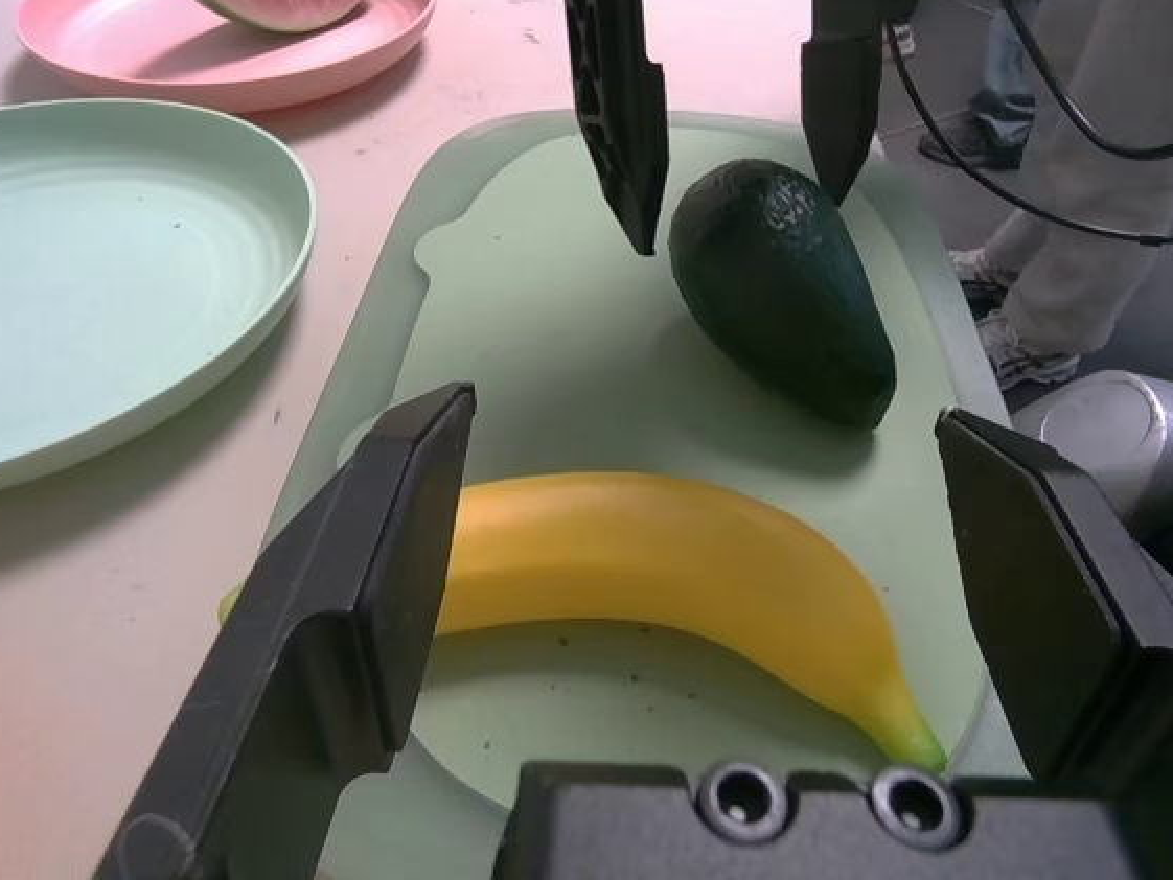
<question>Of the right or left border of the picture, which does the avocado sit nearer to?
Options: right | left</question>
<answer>right</answer>
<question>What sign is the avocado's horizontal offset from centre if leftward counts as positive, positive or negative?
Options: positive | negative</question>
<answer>negative</answer>
